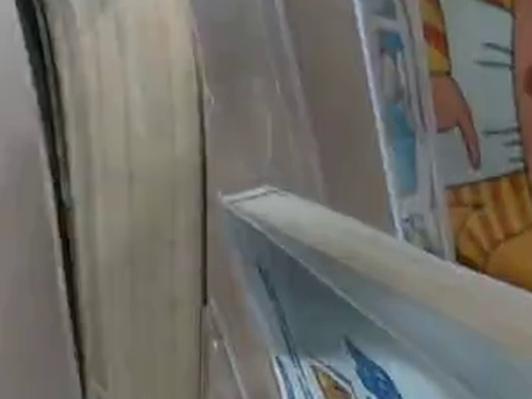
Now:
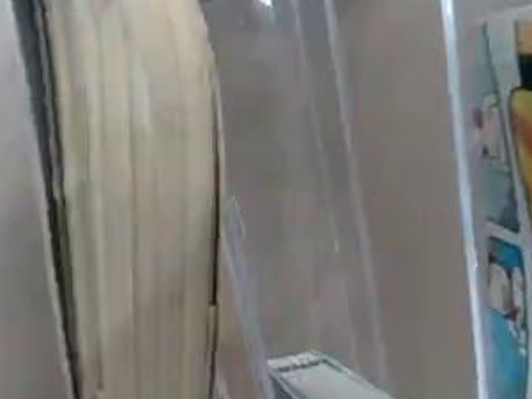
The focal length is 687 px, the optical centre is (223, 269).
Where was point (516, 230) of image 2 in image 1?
[394, 16]
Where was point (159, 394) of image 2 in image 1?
moved
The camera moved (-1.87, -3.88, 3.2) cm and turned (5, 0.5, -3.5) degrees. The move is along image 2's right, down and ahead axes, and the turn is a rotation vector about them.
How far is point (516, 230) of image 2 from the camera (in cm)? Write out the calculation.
Same point in image 1: (394, 16)
Lens distortion: small
Corrected for the turn = (394, 16) rotated by (-5, -0.5, 3.5) degrees = (396, 93)
Shift in y = 93 − 230 = -137 px
Pixels from centre = 93 − 269 = -176 px
Depth = (focal length × move down − pixels from centre × move ahead) ÷ shift = (687 × (-3.88) − (-176) × 3.2) ÷ (-137) = (-2665.56 − (-563.2)) ÷ (-137) = -2102.36 ÷ (-137) = 15.3 cm
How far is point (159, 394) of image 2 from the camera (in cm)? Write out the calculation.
Same point in image 1: it moved, so can't triangulate
Depth by eye ≈ 8.2 cm
